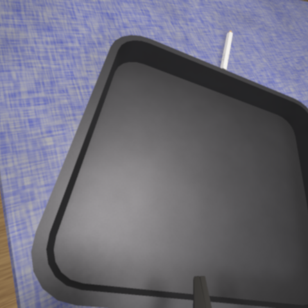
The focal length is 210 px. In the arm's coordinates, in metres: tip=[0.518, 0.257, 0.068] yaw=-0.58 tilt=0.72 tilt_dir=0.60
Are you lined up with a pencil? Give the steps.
Pencil: at (226, 51)
Spot straight below the gripper: (187, 266)
Gap right in the picture ~ 0.065 m
Gap up in the picture ~ 0.246 m
Picture right, in the arm's axes = (cos(yaw), sin(yaw)) = (cos(-0.58), sin(-0.58)) = (0.836, -0.548)
Picture up, in the arm's axes = (-sin(yaw), cos(yaw)) = (0.548, 0.836)
Move = gap right * picture right + gap up * picture up = 0.065 * (0.836, -0.548) + 0.246 * (0.548, 0.836) = (0.189, 0.170) m
Target = tip + move = (0.518, 0.257) + (0.189, 0.170) = (0.707, 0.427) m
Distance to move = sqrt(0.189**2 + 0.170**2) = 0.254 m
Lined up (within 0.02 m)? 0.254 >= 0.02, so no
